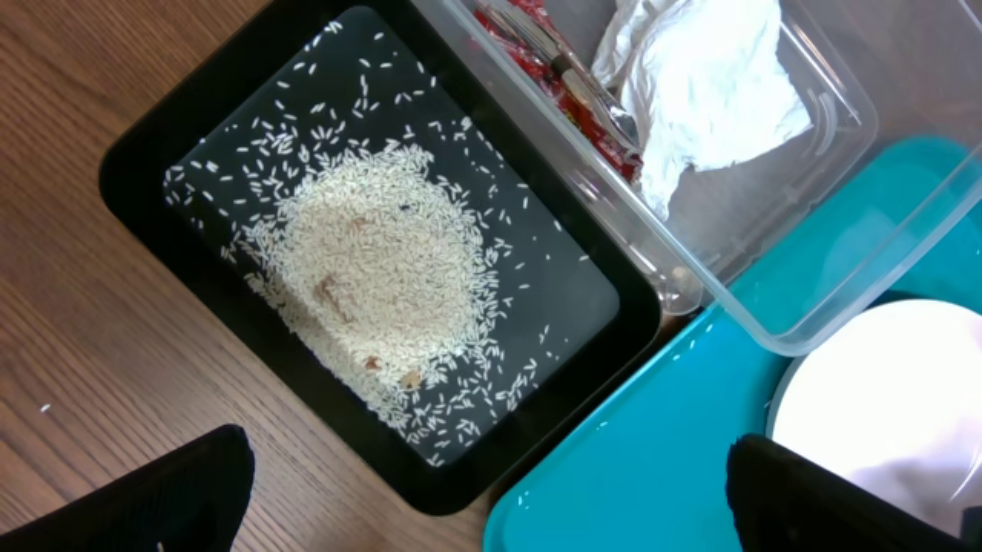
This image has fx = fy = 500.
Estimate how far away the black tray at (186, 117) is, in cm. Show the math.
Physical size ≈ 28.4 cm
Opposite edges: (215, 55), (556, 435)
Apparent size = √((556 − 215)² + (435 − 55)²) = 511 px
Depth = focal length × physical size ÷ apparent size = 500 × 28.4 ÷ 511 = 27.8 cm
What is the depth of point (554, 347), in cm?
32.2
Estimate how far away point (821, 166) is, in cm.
31.9
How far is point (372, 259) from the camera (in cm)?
30.5
